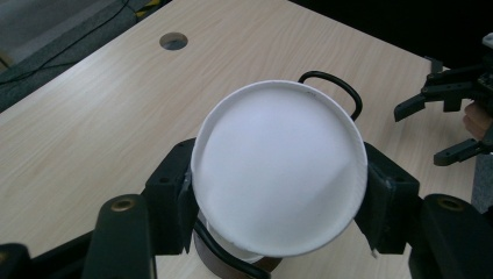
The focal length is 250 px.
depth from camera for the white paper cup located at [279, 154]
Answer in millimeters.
81
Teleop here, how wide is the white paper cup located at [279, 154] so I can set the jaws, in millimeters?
55
